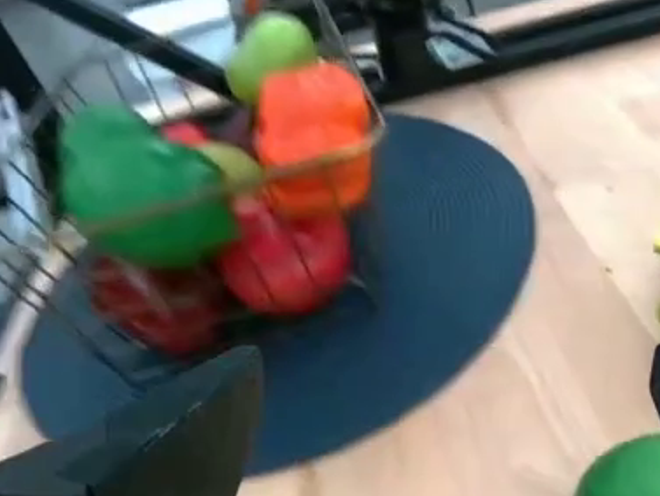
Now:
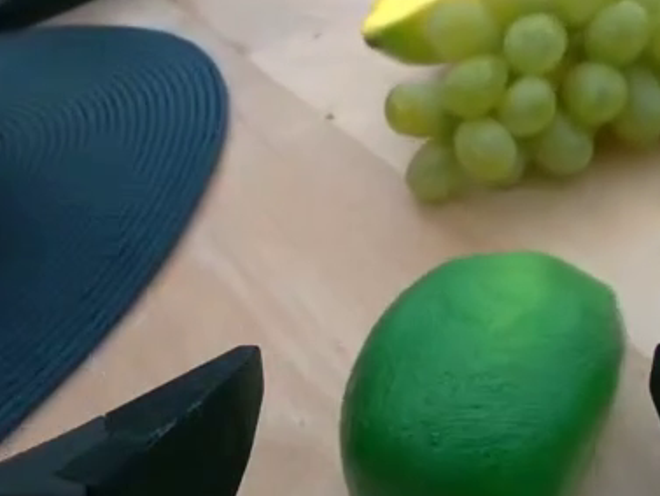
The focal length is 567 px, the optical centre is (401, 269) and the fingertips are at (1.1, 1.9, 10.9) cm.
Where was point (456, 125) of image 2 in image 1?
out of view
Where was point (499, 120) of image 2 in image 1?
out of view
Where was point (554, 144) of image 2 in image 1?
out of view
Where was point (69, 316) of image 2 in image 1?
[424, 361]
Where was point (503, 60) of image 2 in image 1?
out of view
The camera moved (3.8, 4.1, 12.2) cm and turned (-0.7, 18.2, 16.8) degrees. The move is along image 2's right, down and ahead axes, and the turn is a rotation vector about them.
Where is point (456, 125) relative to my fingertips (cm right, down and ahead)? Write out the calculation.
Same point in image 1: out of view, so can't triangulate
Depth by eye ≈ 16.6 cm
Right of the camera = (x − centre x) × depth ÷ focal length = (456 − 401) × 16.6 ÷ 567 = 1.6 cm
Down from the camera = (y − centre y) × depth ÷ focal length = (125 − 269) × 16.6 ÷ 567 = -4.2 cm
Offset = (right, down, depth) − fingertips = (1.6, -4.2, 16.6) − (1.1, 1.9, 10.9) = (0.5, -6.1, 5.7) cm
Between the fingers? no
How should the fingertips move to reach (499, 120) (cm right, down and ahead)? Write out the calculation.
Same point in image 1: out of view, so can't triangulate
Depth by eye ≈ 16.0 cm
Right of the camera = (x − centre x) × depth ÷ focal length = (499 − 401) × 16.0 ÷ 567 = 2.8 cm
Down from the camera = (y − centre y) × depth ÷ focal length = (120 − 269) × 16.0 ÷ 567 = -4.2 cm
Offset = (right, down, depth) − fingertips = (2.8, -4.2, 16.0) − (1.1, 1.9, 10.9) = (1.7, -6.1, 5.1) cm
Between the fingers? no
